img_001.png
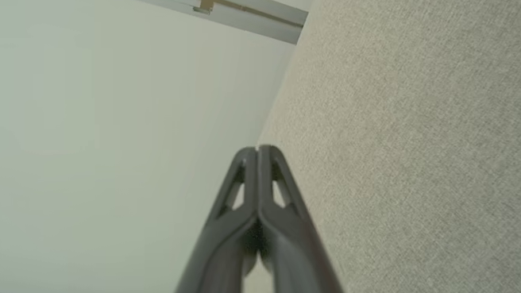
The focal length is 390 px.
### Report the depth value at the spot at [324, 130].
0.362m

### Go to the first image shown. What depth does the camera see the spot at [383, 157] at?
0.274m

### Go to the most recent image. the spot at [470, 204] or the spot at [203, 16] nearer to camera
The spot at [470, 204]

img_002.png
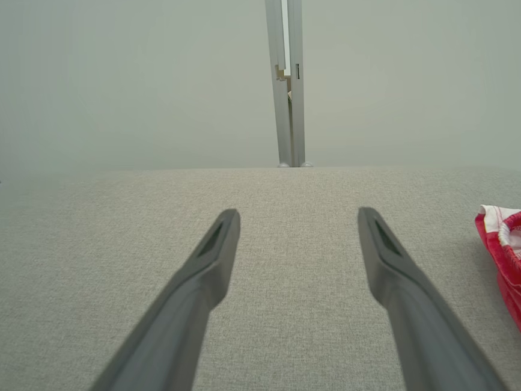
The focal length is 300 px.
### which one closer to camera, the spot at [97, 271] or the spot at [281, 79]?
The spot at [97, 271]

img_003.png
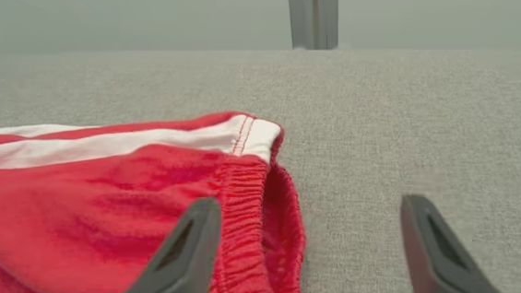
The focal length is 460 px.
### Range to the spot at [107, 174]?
0.206m

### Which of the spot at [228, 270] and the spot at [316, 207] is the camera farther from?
The spot at [316, 207]

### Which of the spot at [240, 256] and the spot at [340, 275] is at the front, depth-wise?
The spot at [240, 256]

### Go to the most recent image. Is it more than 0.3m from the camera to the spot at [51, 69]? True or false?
True

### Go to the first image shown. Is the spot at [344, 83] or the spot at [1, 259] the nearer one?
The spot at [344, 83]

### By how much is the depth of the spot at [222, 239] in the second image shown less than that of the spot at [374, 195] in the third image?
0.145m

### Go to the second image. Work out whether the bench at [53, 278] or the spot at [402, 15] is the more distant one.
The spot at [402, 15]

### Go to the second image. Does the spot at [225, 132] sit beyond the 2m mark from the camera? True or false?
False

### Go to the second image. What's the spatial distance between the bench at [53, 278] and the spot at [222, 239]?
0.340m

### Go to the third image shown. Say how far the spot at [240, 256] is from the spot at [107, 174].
0.078m

